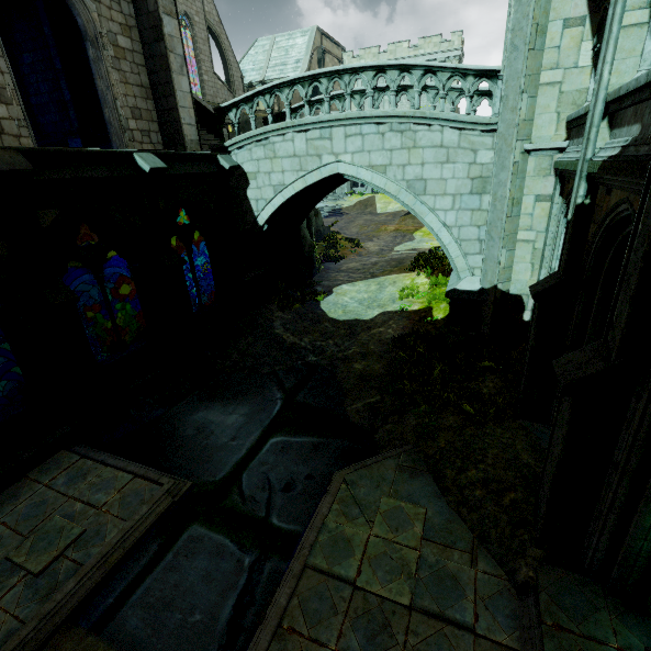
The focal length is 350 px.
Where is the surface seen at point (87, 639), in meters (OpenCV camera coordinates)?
(-3.22, 4.25, 4.97)

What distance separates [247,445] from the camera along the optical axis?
27.2 feet

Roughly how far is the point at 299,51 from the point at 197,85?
16296mm

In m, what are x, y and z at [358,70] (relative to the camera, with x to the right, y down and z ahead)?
(0.94, -7.21, 9.70)

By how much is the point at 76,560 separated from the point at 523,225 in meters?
11.8

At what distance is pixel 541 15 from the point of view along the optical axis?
7.40m

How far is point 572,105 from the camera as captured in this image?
26.0 ft

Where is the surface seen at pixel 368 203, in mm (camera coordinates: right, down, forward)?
(5016, -14234, 40346)

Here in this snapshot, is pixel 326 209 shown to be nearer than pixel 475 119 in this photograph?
No

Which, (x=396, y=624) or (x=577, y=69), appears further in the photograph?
(x=577, y=69)

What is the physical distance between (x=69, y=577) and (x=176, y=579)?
1.56 metres

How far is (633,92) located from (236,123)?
35.7ft

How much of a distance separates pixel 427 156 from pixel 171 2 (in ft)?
32.5

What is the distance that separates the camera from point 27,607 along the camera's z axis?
5221 mm

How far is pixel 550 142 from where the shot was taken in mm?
8216

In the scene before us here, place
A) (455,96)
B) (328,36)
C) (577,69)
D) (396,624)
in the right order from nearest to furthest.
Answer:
(396,624) → (577,69) → (455,96) → (328,36)

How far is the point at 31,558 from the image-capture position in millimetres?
5809

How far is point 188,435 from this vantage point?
8.74 meters

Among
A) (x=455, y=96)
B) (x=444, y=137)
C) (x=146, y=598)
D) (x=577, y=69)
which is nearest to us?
(x=146, y=598)

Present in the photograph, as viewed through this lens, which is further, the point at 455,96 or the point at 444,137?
the point at 455,96

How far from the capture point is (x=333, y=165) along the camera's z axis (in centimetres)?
1086

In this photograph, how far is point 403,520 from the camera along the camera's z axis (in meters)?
5.92

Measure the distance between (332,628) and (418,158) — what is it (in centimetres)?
1047
